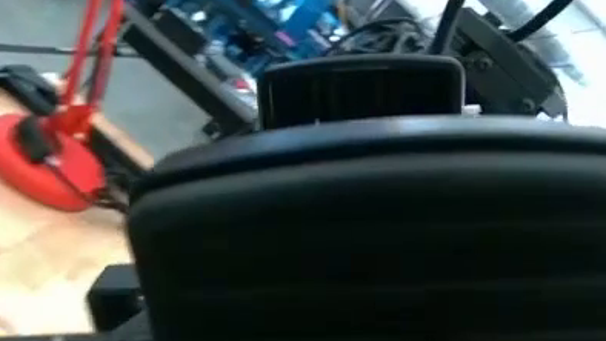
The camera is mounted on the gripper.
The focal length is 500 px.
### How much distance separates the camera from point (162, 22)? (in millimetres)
1043

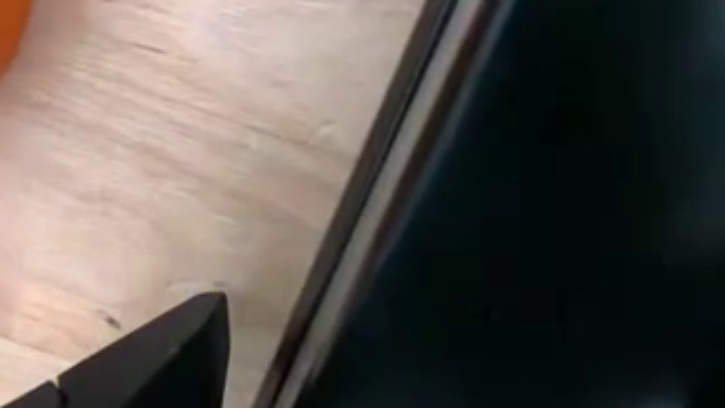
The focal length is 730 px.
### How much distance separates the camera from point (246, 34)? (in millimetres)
103

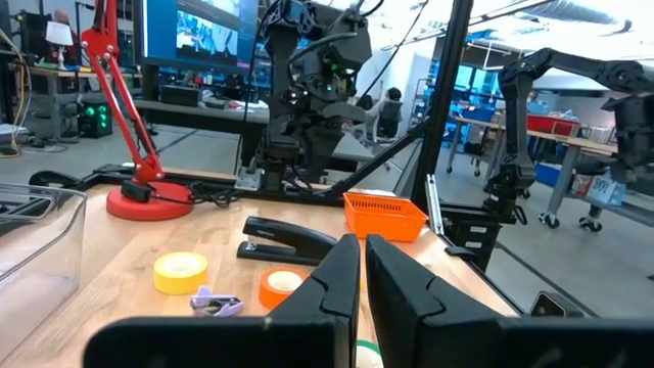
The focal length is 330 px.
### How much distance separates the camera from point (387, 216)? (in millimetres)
632

